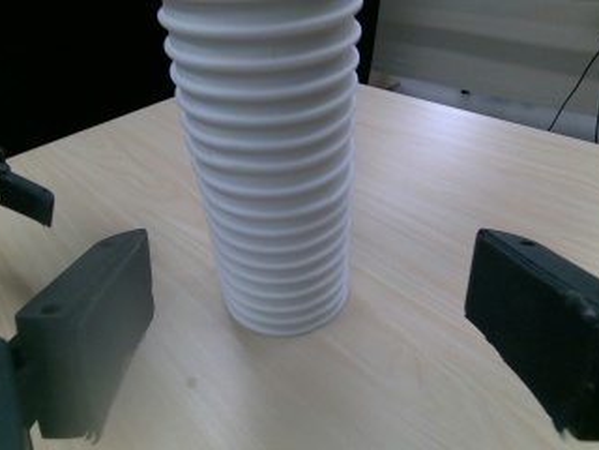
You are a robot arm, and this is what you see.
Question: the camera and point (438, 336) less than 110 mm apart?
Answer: No.

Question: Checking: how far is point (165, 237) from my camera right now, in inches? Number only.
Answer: 13.4

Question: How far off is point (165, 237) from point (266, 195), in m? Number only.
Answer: 0.179

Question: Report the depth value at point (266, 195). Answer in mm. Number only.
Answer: 192

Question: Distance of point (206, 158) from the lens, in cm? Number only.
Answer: 19.1

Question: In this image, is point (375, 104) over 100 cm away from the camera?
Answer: No.

